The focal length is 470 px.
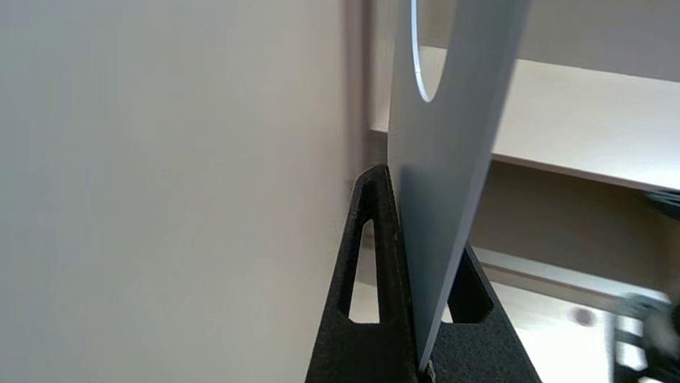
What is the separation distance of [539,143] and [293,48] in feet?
2.077

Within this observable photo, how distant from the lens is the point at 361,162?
3.534ft

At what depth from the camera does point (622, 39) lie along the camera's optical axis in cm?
116.0

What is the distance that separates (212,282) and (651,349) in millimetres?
493

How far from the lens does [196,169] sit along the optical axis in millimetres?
441

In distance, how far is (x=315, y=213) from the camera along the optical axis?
85.4 centimetres

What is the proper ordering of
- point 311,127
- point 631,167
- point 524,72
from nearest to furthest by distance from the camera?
point 311,127 < point 631,167 < point 524,72

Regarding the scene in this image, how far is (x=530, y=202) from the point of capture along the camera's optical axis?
1.327 metres

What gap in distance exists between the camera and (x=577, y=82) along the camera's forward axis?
119.2cm

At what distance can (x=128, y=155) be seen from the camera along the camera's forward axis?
34.9 cm

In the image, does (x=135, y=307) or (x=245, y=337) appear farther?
(x=245, y=337)

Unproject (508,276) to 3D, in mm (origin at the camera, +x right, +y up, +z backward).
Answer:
(429, -215, -1173)

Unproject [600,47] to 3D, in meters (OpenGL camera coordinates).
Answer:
(0.673, 0.373, -1.189)

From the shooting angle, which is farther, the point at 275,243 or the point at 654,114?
the point at 654,114

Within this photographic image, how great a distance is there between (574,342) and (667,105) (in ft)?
1.996

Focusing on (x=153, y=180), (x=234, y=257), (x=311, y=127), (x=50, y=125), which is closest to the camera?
(x=50, y=125)

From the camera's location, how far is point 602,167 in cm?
95.2

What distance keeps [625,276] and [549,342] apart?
279mm

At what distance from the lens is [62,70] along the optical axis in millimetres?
284

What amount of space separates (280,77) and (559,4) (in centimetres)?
90.3

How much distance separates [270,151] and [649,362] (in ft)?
1.672

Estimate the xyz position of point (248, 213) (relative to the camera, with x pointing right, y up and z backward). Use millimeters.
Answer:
(-111, -26, -568)

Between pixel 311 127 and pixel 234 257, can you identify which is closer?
pixel 234 257
